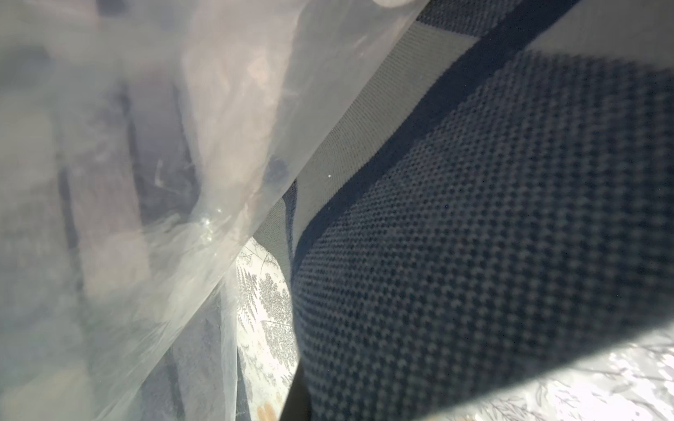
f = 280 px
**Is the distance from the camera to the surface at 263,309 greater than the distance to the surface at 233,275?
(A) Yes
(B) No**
B

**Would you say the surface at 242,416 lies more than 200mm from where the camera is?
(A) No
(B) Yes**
B

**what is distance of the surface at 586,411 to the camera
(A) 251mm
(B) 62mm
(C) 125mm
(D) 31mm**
C

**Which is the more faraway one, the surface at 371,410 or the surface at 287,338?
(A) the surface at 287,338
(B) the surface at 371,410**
A

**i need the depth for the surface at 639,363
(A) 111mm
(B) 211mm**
A

